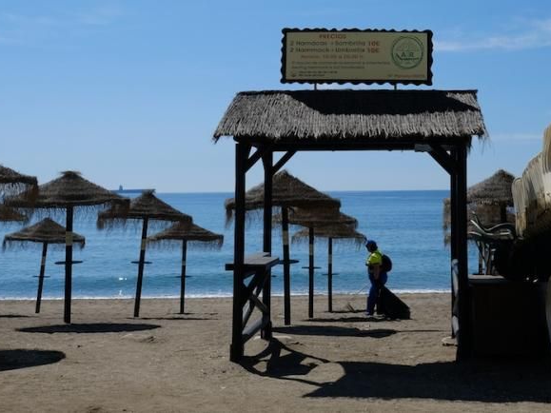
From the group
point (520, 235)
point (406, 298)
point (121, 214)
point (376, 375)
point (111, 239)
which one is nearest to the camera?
point (376, 375)

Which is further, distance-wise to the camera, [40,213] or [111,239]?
[111,239]

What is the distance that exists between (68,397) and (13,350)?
3.20 m

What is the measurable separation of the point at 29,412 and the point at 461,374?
418cm

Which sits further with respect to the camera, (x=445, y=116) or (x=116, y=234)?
(x=116, y=234)

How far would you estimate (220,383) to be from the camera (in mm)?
7765

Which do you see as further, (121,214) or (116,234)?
(116,234)

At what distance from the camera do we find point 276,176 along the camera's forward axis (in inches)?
579

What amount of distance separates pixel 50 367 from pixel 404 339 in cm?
468

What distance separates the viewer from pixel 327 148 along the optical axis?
1019cm

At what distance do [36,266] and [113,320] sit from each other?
37817 millimetres

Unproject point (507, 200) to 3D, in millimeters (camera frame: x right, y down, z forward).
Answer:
(4563, -122, 15307)

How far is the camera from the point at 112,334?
11.9m

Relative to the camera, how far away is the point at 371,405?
6.61 metres

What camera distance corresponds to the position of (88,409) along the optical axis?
6.52 meters

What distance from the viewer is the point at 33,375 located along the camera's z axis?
8.09 metres

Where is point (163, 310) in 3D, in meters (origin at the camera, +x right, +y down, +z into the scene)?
(-2.89, 2.69, 20.49)

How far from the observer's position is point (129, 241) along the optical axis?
68109 millimetres

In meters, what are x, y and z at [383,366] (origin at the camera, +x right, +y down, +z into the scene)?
(1.18, 1.75, 8.56)

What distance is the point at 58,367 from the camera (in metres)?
8.59

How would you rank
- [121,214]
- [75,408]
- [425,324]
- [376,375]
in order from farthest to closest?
[121,214]
[425,324]
[376,375]
[75,408]

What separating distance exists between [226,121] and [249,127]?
407mm

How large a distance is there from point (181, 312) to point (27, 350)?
8.93m
